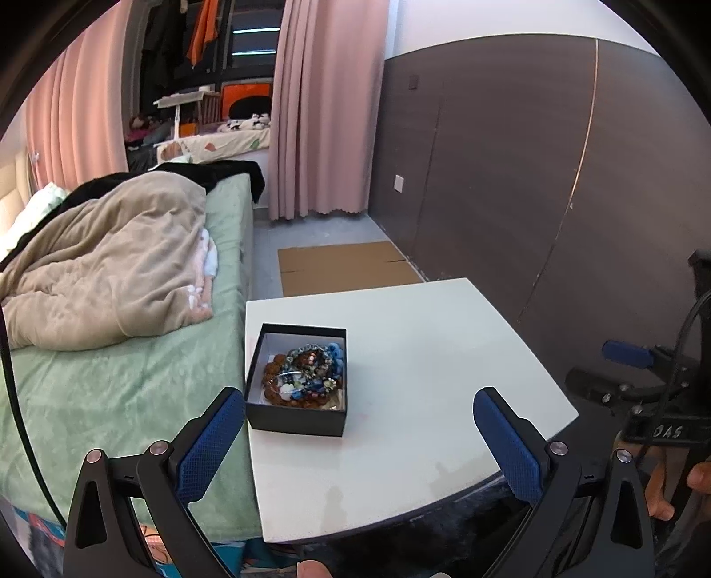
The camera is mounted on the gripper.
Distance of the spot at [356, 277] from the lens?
132.6 cm
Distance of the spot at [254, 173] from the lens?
121.9 cm
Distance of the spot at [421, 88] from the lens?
101.8 cm
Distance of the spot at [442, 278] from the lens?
121.0 cm
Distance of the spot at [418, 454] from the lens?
27.1 cm
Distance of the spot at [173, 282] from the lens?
39.9 cm
